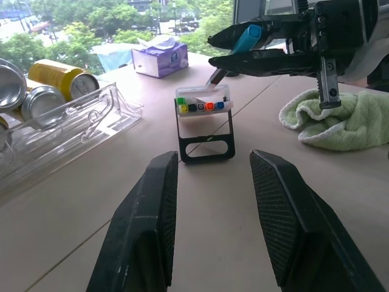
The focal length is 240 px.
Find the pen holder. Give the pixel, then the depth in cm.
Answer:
(206, 127), 37.7 cm

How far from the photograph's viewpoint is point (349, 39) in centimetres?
18.6

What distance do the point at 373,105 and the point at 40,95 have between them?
0.46 meters

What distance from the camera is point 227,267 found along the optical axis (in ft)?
0.73

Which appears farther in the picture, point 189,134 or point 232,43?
point 189,134

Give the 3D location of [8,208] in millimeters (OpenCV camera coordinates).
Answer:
(-225, 74, 283)

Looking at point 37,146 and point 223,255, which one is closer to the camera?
point 223,255

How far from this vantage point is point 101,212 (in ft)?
0.90

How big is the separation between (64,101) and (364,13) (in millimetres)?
342

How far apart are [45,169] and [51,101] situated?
0.309 feet

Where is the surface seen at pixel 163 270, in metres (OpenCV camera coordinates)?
(-0.009, 0.035, 0.066)

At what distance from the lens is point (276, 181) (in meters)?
0.07

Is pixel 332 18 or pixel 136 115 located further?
pixel 136 115

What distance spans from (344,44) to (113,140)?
0.33m

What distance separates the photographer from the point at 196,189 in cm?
30.4

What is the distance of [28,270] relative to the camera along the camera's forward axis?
22.2cm

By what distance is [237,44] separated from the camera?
205mm

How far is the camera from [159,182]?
7.1 centimetres
